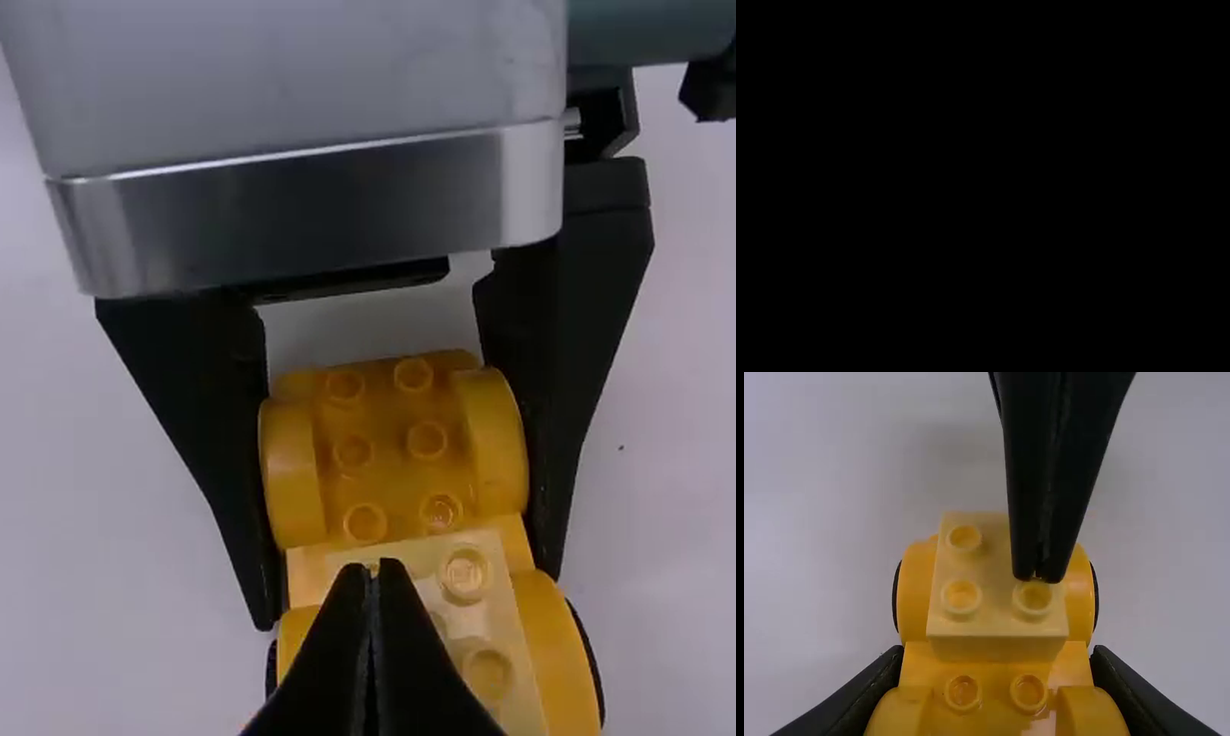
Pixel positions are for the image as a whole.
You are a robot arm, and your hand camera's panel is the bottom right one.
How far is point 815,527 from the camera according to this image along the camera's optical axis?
0.455 ft

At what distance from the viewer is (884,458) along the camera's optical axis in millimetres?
161

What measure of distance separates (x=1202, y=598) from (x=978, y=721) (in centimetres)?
11.2

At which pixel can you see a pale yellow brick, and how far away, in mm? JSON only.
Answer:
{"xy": [991, 565], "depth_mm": 72}

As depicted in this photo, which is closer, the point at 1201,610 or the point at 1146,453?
the point at 1201,610

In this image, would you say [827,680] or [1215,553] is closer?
[827,680]

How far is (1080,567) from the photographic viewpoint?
0.084 metres

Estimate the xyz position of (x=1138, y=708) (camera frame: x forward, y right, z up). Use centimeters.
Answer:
(6.3, 3.1, -3.3)

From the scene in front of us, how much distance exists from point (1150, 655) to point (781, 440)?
215mm

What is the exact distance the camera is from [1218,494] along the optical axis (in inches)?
6.12

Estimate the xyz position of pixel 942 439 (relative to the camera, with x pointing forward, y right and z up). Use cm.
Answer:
(16.8, -2.9, 6.6)

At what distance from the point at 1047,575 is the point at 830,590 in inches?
3.97

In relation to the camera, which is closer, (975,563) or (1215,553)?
(975,563)

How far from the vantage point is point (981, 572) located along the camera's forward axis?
7.1 centimetres

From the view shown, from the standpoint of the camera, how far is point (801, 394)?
0.185 meters

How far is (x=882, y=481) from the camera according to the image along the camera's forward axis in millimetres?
153

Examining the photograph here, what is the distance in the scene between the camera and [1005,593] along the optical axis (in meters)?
0.069
